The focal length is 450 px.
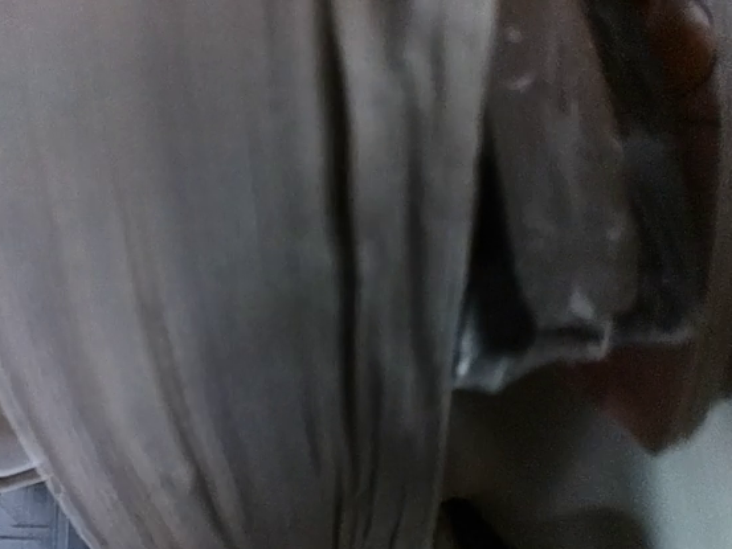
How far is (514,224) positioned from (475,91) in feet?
0.071

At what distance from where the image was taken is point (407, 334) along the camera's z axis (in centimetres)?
7.2

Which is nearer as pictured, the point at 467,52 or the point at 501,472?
the point at 467,52

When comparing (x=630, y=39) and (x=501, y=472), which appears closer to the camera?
(x=630, y=39)

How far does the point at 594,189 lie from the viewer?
6.7 centimetres

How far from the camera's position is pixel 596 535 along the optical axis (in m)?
0.068

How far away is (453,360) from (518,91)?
0.149ft

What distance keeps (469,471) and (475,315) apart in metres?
0.036

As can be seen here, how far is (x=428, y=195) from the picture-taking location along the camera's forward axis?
6.7 centimetres

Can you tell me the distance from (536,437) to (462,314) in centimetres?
2.9

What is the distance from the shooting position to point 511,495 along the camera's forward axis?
0.080m

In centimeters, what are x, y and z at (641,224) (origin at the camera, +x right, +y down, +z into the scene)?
(4.6, -0.9, 6.5)

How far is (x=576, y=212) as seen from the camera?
6.8 centimetres

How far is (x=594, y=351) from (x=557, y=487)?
1.06 inches

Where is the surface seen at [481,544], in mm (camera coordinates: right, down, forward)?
(22, 49, 72)

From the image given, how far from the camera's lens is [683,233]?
0.061 metres

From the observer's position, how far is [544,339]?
0.073 meters

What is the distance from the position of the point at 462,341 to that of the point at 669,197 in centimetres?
4.3

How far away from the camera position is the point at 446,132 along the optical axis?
65 millimetres

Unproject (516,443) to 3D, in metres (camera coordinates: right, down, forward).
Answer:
(0.029, 0.032, 0.080)
